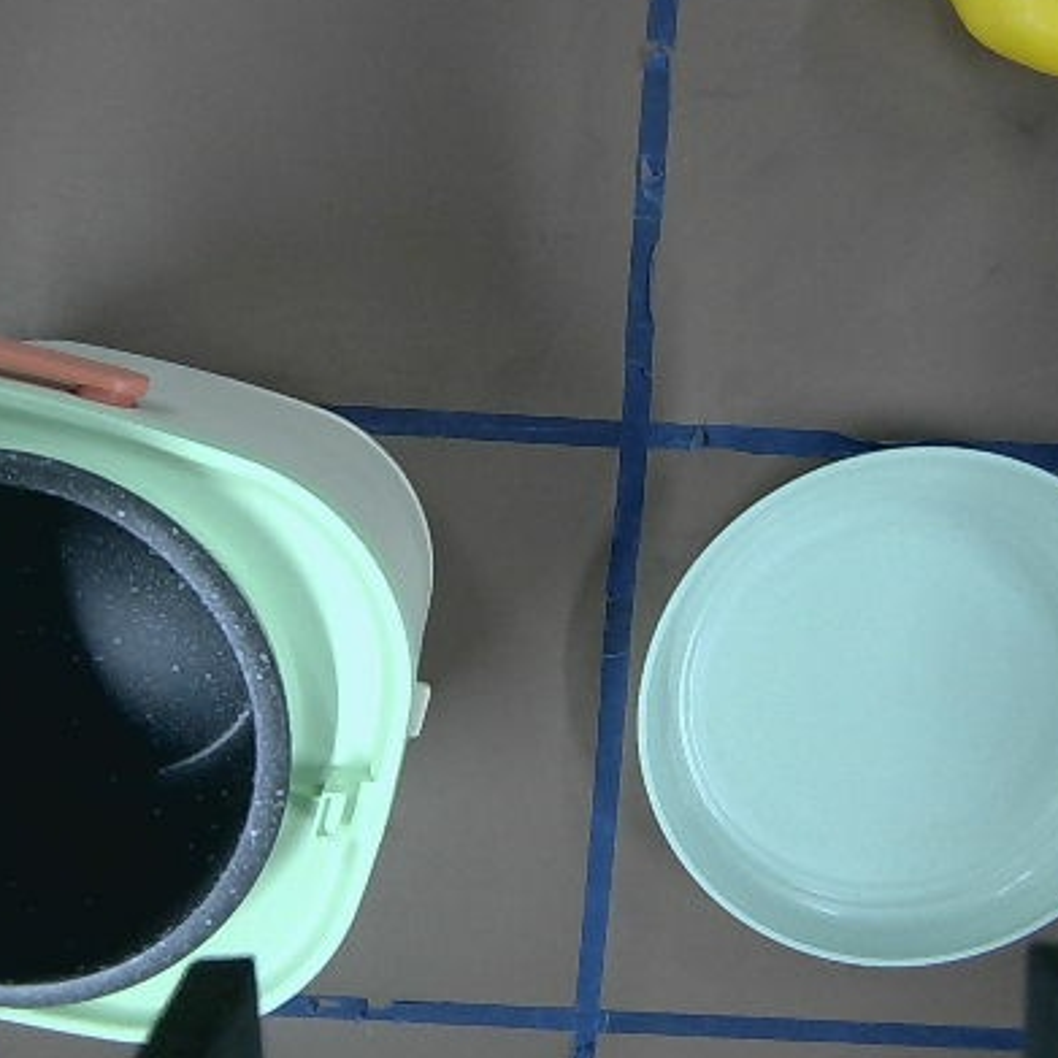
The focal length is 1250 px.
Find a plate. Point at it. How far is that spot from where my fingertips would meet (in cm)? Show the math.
Where the fingertips would meet: pixel (636, 984), depth ≈ 16.0 cm
Plate: pixel (910, 699), depth ≈ 47.0 cm
Ahead = object depth - fingertip depth = 47.0 - 16.0 = 31.0 cm
Right of the fingertips ≈ 12.4 cm
Down from the fingertips ≈ 1.0 cm
Distance = sqrt(ahead^2 + right^2 + down^2) = sqrt(31.0^2 + 12.4^2 + 1.0^2) = 33.4 cm
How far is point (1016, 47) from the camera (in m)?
0.406
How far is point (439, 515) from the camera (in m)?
0.463
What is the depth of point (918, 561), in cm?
45.9
